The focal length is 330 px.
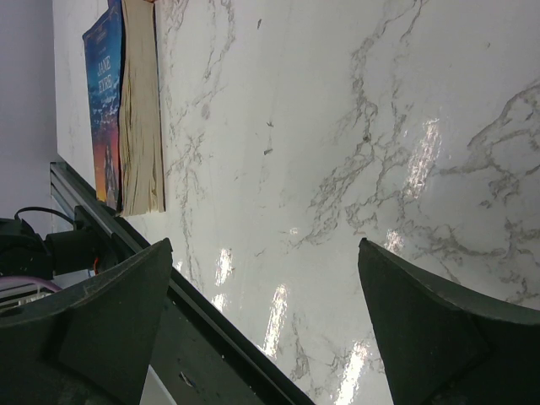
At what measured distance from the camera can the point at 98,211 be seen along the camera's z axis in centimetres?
51.7

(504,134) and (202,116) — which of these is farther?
(202,116)

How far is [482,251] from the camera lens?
0.145 metres

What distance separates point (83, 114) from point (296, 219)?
0.455 metres

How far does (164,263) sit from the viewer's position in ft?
0.462

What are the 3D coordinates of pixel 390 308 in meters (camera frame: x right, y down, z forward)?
(0.041, 0.036, 0.112)

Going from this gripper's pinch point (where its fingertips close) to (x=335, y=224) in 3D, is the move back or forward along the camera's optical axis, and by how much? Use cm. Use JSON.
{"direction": "forward", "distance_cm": 5.0}

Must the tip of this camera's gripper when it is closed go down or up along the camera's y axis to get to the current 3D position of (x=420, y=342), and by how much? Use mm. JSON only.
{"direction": "down", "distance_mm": 18}

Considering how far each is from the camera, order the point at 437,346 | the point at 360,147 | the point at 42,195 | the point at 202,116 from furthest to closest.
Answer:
the point at 42,195 > the point at 202,116 > the point at 360,147 > the point at 437,346

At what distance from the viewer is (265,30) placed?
223 mm

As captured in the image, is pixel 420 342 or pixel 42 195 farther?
pixel 42 195

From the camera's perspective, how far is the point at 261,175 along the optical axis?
240 millimetres

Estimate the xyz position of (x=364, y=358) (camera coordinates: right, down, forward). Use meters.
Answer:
(0.057, 0.091, 0.194)

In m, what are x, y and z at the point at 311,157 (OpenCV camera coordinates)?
(0.027, -0.029, 0.206)

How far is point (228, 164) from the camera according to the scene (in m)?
0.266

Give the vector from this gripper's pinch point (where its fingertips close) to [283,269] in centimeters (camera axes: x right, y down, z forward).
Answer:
(1.2, 2.6, 8.6)

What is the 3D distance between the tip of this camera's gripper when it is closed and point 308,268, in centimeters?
7.8

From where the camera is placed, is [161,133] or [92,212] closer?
[161,133]

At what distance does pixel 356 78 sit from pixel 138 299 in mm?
152

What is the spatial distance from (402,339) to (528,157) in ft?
0.298

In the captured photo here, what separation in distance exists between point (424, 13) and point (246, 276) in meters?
0.206

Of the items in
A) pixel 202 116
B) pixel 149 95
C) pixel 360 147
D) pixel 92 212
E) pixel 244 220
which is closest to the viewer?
pixel 360 147

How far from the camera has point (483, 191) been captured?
5.58 inches

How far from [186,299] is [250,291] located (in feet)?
0.370

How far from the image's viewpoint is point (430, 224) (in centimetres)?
15.9

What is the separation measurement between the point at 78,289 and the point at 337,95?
0.521 ft

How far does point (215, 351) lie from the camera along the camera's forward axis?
30.9cm
